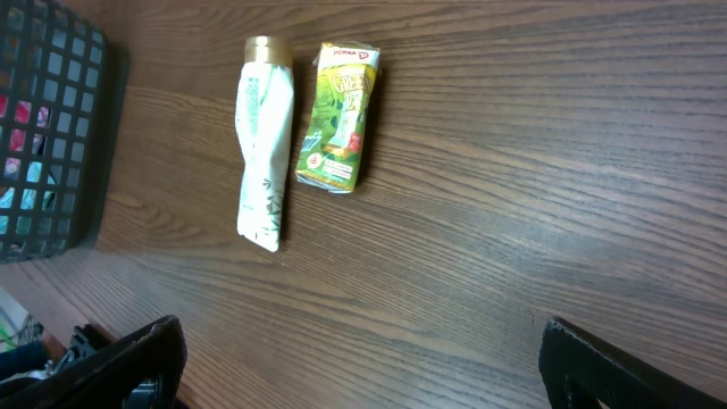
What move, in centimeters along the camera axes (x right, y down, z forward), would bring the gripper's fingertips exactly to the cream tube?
(-9.3, -12.1, 26.3)
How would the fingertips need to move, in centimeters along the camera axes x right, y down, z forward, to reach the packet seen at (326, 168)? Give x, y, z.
(-2.9, -6.5, 23.2)
